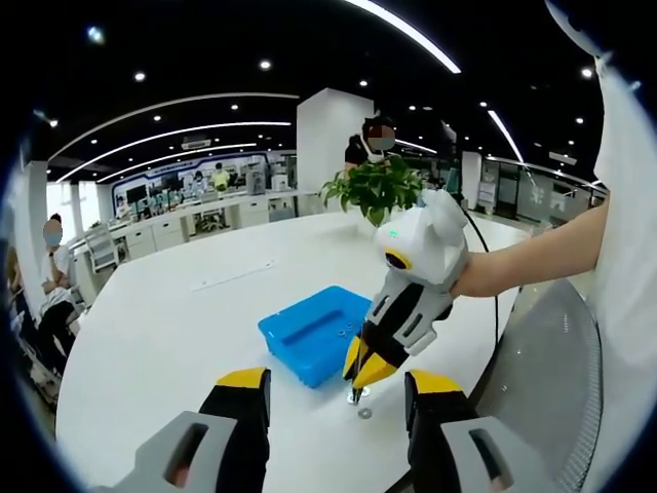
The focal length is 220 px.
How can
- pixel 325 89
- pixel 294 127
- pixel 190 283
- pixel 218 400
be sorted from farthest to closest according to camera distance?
pixel 294 127 → pixel 325 89 → pixel 190 283 → pixel 218 400

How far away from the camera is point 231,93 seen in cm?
224.9

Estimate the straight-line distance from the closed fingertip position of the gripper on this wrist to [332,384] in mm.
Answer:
177

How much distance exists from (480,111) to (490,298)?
397.3 centimetres

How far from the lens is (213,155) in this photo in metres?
4.297

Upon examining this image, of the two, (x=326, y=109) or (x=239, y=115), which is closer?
(x=326, y=109)

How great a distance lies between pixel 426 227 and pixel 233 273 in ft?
1.832

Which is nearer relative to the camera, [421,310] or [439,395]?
[439,395]

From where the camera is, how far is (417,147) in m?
4.537

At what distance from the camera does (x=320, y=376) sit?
25.3cm

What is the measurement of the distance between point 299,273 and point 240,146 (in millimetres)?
5609

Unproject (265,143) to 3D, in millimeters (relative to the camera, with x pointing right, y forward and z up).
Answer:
(-1959, 4737, 3182)

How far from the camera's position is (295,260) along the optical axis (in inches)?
25.67

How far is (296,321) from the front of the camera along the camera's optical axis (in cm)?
34.5

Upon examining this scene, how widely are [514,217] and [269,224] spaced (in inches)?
232.39

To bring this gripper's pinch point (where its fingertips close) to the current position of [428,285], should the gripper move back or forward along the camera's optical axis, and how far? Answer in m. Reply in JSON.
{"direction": "forward", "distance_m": 0.071}

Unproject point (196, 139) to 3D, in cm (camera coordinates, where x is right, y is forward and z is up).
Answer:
(-355.2, 377.4, 311.9)

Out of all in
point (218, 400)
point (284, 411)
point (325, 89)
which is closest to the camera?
point (218, 400)

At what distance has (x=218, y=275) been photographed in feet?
1.822

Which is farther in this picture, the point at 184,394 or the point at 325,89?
the point at 325,89

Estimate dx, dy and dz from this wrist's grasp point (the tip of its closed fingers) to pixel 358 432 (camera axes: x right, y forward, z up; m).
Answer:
(0.017, 0.076, -0.131)

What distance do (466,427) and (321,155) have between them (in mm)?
3231

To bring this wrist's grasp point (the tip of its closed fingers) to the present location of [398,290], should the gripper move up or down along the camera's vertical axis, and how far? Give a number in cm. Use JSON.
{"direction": "up", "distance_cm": 3.3}

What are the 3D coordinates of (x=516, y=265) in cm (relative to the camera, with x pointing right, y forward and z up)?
(19.4, 18.1, 0.0)

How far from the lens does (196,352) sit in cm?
28.8

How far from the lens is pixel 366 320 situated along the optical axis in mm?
228

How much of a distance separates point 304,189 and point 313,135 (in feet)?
3.048
